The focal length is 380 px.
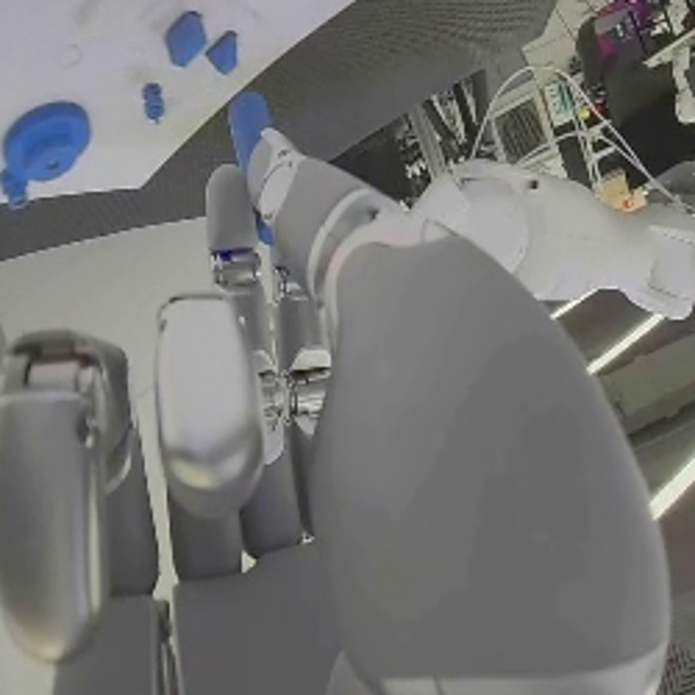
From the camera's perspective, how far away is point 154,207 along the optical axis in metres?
0.45

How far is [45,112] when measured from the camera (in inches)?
6.72

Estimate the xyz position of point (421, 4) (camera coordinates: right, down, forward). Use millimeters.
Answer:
(68, -259, 290)

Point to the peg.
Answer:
(246, 129)

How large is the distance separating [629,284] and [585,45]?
1894mm

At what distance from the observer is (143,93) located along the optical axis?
0.21m

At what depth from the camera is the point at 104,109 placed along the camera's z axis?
211 mm

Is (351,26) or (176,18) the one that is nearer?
(176,18)

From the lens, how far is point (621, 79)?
6.405ft

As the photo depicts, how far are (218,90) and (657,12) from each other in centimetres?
283.6

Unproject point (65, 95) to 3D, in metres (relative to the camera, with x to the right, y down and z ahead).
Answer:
(-0.179, -0.122, 0.175)

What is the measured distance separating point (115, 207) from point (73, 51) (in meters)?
0.26

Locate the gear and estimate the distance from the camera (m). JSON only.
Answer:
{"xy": [45, 148], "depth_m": 0.182}

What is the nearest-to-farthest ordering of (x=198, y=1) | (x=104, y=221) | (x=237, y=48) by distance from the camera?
1. (x=198, y=1)
2. (x=237, y=48)
3. (x=104, y=221)

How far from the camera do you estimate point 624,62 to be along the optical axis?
1622mm

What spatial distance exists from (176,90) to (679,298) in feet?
1.78

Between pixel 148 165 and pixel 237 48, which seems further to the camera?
pixel 148 165

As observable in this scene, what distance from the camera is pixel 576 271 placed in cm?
33.0

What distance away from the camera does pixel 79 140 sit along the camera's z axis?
202 mm
